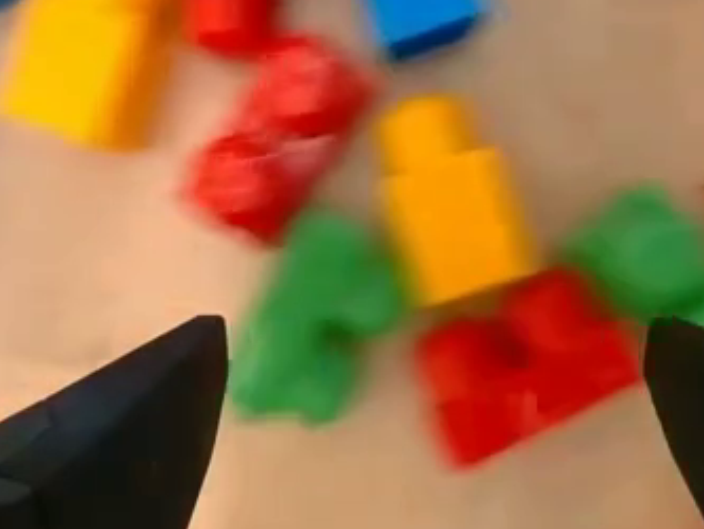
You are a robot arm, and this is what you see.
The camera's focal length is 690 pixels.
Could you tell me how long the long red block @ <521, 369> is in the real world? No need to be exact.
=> Best guess, 2 inches.
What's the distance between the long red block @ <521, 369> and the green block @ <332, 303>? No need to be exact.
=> Best guess: 2 inches.
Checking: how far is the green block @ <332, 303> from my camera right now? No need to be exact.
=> About 8 inches from the camera.
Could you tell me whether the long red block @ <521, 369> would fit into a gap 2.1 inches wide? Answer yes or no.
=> yes
